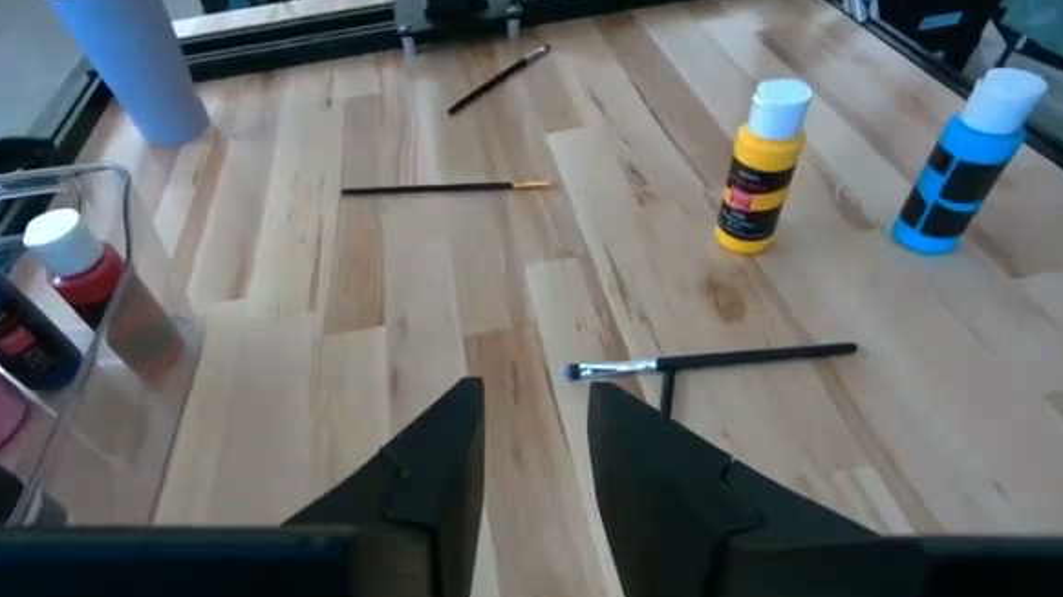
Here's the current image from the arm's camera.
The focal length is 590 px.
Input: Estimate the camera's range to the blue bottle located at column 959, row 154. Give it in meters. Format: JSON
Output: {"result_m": 0.304}
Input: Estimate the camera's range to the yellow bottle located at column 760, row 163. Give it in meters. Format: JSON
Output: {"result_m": 0.316}
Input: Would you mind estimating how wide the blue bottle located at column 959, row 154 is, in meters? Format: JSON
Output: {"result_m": 0.035}
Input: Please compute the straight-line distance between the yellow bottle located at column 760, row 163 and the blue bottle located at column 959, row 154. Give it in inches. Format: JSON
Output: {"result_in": 3.9}
